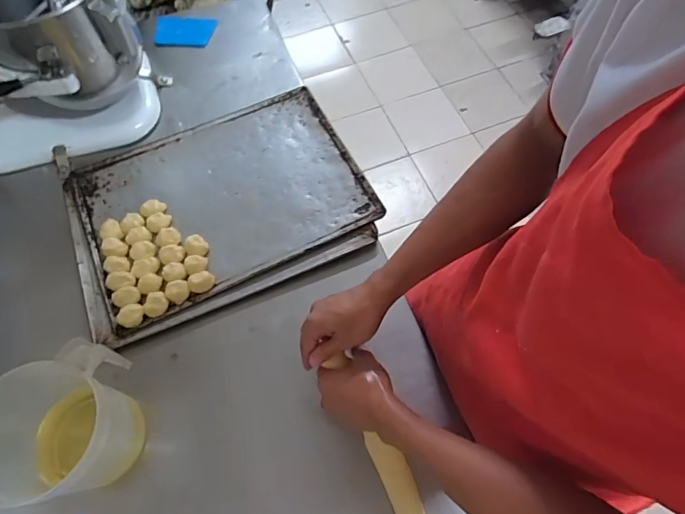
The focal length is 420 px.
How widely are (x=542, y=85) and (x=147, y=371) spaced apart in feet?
6.489

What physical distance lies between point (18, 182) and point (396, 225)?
1170mm

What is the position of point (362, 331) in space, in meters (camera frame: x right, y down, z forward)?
(0.024, 0.086, 0.492)

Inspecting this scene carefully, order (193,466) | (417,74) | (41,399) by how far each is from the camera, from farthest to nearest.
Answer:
(417,74) > (193,466) > (41,399)

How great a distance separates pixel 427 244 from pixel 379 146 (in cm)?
140.5

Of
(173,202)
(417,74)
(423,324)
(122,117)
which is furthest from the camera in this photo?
(417,74)

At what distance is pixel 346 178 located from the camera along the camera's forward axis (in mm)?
738

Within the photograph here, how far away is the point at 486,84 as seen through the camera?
1940mm

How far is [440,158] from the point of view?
1776mm

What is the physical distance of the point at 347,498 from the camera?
53.9 centimetres

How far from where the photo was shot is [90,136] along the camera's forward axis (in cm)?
77.7

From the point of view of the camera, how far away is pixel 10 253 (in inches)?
28.93

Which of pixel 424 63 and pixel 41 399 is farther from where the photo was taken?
pixel 424 63

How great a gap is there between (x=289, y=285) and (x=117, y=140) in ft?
1.460

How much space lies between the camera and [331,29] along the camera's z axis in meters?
2.160

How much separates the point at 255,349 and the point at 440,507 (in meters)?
0.324

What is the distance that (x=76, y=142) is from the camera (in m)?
0.768

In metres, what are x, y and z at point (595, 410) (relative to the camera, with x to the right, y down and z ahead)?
(0.159, 0.097, 0.267)

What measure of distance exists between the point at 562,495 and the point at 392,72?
6.251ft

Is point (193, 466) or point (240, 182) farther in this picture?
point (240, 182)

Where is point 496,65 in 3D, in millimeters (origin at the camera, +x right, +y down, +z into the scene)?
(716, -891, 1976)

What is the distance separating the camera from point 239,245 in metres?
0.684

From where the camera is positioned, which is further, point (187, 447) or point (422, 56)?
point (422, 56)
